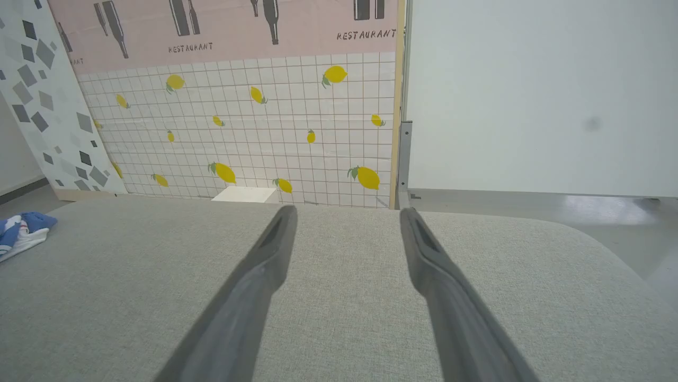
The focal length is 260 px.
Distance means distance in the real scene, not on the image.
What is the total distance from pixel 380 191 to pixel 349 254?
2.142ft

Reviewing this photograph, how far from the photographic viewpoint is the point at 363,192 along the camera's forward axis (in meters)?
1.00

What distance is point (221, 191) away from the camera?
1.13m

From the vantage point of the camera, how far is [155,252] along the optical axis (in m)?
0.38

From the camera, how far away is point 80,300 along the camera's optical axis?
300 mm

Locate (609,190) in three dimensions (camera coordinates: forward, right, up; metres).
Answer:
(0.993, 1.074, -0.003)

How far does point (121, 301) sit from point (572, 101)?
1.30 meters

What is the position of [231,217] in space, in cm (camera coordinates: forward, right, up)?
(45.8, -18.8, -5.0)

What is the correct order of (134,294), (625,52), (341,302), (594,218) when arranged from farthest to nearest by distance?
(594,218)
(625,52)
(134,294)
(341,302)

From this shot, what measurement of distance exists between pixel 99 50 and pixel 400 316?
134.0cm

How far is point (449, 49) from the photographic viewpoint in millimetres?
891

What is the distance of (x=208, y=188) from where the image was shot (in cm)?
114.2

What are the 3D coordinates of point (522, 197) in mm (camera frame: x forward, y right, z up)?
(1075, 765, -32)

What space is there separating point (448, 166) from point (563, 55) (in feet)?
1.69

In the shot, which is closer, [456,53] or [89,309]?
[89,309]

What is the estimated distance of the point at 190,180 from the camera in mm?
1141

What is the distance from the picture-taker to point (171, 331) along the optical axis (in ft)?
0.85

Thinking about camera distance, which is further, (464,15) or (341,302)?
(464,15)

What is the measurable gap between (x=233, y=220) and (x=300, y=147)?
55.8 cm

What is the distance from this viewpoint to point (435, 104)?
38.57 inches

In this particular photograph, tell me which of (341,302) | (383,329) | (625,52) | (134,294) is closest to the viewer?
(383,329)

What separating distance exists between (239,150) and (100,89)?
24.49 inches

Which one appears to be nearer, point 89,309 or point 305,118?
point 89,309
